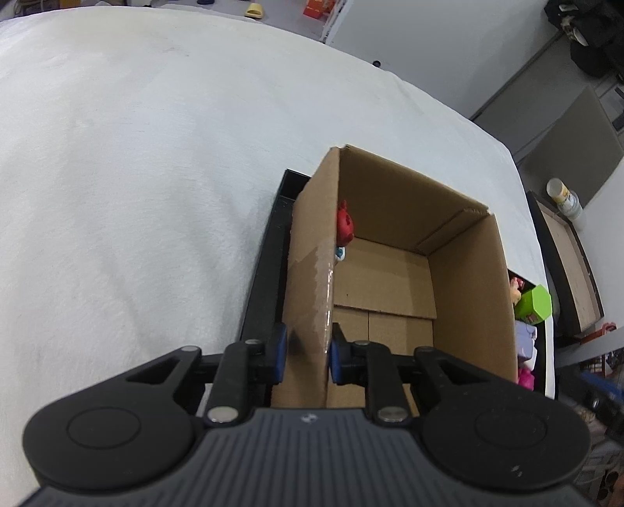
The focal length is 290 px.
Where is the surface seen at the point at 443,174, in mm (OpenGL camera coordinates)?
(198, 127, -382)

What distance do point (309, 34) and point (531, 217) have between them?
1.510 metres

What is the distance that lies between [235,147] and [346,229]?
157 millimetres

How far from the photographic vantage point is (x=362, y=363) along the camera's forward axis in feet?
0.327

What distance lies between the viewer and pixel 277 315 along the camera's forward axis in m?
0.204

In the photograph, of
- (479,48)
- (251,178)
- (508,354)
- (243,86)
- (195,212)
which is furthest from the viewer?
(479,48)

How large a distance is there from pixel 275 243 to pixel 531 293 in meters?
0.328

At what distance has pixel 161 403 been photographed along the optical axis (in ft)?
0.192

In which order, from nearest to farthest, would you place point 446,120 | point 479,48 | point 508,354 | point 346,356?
point 346,356 < point 508,354 < point 446,120 < point 479,48

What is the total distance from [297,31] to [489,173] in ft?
4.786

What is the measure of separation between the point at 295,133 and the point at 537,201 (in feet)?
2.058

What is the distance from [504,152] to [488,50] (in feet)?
3.280

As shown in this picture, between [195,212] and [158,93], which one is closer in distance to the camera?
[195,212]

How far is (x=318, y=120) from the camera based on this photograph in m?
0.330

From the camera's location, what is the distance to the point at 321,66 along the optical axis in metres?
0.390

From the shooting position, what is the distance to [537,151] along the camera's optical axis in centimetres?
55.7

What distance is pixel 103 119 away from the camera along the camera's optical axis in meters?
0.227

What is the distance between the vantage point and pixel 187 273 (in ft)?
0.675

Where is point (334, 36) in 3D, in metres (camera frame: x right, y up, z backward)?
(0.130, 1.110, -1.121)

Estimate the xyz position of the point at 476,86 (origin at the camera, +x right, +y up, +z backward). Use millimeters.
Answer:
(899, 938, -1163)

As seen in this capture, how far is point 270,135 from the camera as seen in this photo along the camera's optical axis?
0.293 meters

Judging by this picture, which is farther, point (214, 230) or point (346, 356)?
point (214, 230)

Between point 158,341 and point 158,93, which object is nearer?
point 158,341
